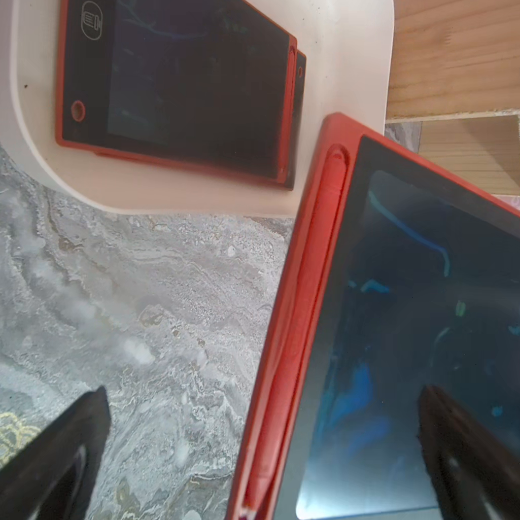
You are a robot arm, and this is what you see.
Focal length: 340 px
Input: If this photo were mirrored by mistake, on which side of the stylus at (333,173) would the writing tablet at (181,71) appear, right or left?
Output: right
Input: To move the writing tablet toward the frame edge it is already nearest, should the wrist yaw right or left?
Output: right
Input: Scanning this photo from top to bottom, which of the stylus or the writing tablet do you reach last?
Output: the stylus
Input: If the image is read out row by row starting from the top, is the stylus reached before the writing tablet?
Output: no
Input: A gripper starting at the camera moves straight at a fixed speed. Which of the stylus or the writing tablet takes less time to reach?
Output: the stylus
